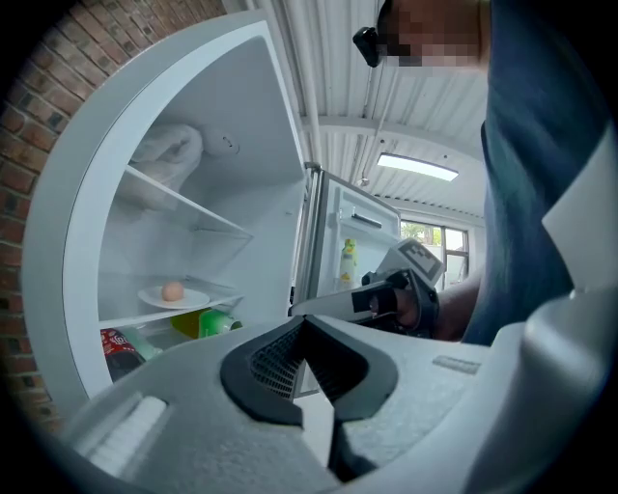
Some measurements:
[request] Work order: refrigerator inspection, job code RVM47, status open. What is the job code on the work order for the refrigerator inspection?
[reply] The job code is RVM47.
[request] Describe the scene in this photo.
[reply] A gripper is in front of an open refrigerator with a few items on its shelves, including some food and a plastic bag. A person in a blue top stands on the right, holding a device. Behind them are a brick wall, a white ceiling with a light, and a window.
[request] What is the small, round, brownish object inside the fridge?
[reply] An egg
[request] For this image, determine the depth of the point at 284,267.
[reply] approximately 43.6 cm
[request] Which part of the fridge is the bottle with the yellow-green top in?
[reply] In the door
[request] Which is closer to where the photo was taken from, the point at 374,268 or the point at 311,133?
[reply] the point at 374,268
[request] From the camera, how far is the plate located at 196,298?
[reply] approximately 27.2 cm
